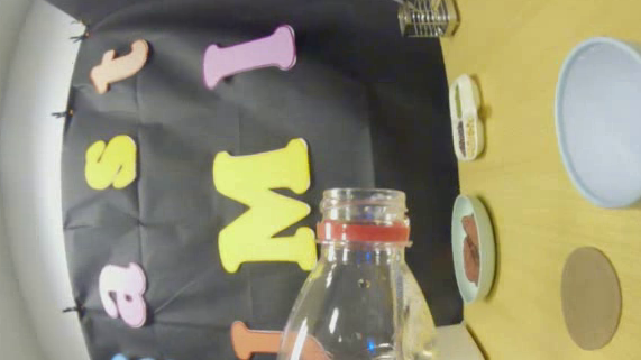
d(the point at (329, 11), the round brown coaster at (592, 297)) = 97.4 centimetres
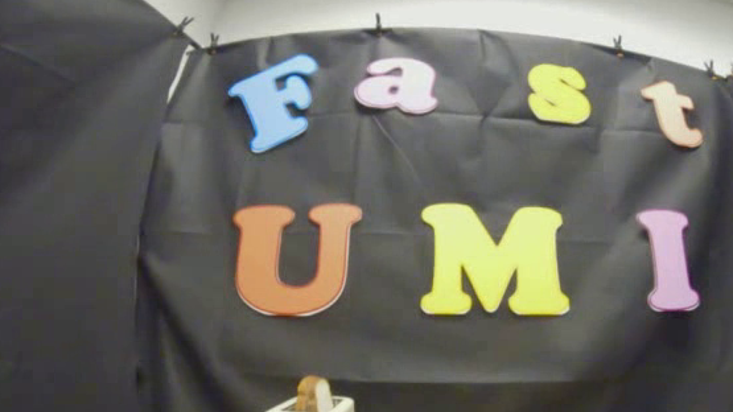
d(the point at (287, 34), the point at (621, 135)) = 109.2 centimetres
